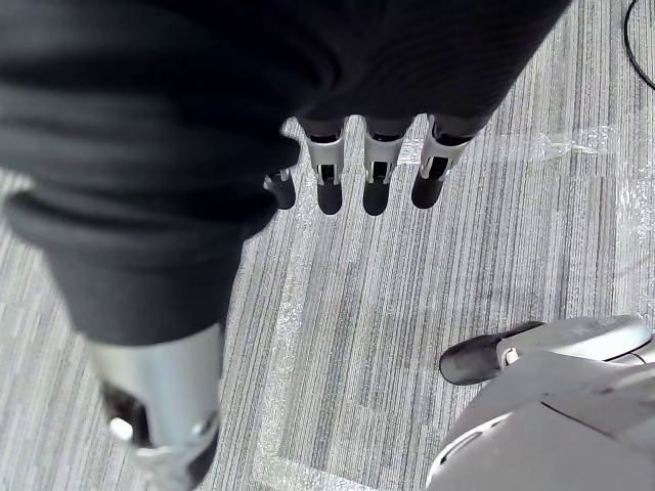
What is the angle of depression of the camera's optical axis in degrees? 69 degrees
